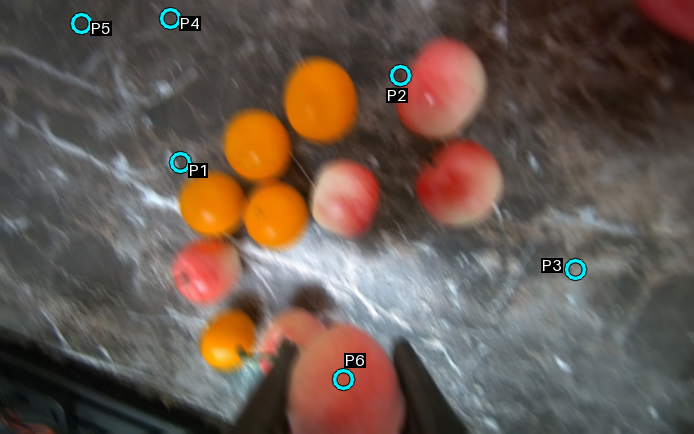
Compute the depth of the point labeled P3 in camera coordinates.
approx. 5.1 inches

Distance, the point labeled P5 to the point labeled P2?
approx. 7.5 inches

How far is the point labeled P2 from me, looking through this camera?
approx. 4.8 inches

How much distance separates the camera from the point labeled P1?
approx. 6.1 inches

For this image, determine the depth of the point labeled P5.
approx. 5.6 inches

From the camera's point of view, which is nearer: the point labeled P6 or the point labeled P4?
the point labeled P6

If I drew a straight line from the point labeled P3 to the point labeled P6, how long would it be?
approx. 5.5 inches

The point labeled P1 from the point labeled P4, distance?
approx. 2.9 inches

